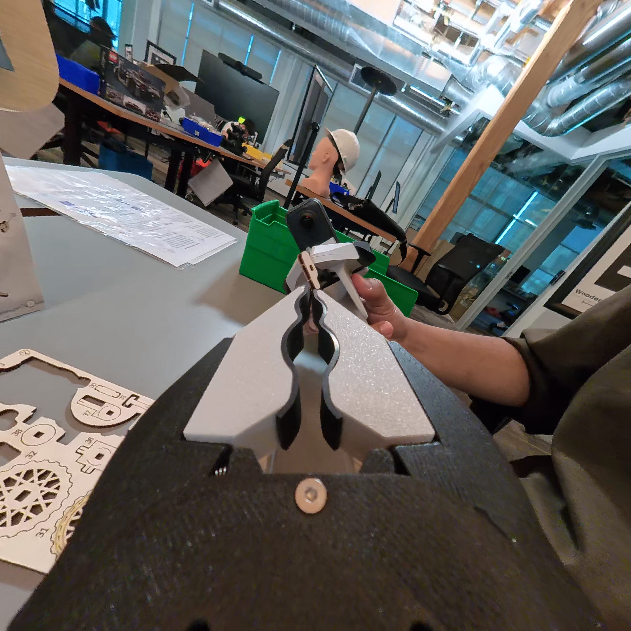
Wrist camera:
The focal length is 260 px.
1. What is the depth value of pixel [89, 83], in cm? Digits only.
163.6
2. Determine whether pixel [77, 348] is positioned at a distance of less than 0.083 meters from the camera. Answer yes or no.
no
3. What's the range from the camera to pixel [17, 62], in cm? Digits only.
19.3
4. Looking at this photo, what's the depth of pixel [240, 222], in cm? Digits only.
327.4
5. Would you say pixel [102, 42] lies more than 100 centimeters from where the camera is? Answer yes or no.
yes
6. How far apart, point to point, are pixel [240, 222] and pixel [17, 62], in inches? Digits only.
130.2
